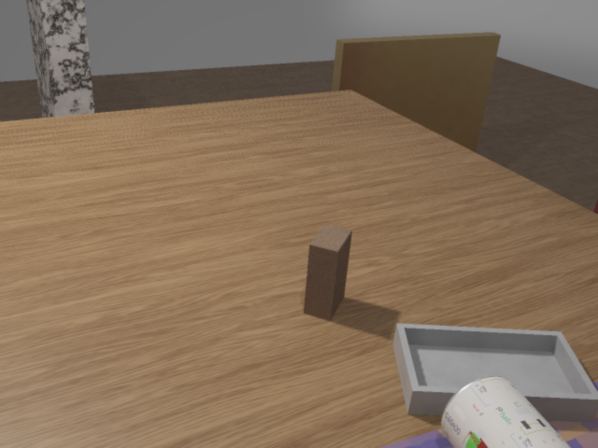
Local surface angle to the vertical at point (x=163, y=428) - 90 deg
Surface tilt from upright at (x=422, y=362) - 90 deg
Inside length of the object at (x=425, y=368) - 14.6 cm
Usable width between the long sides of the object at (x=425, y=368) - 7.8 cm
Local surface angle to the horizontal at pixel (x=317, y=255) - 90 deg
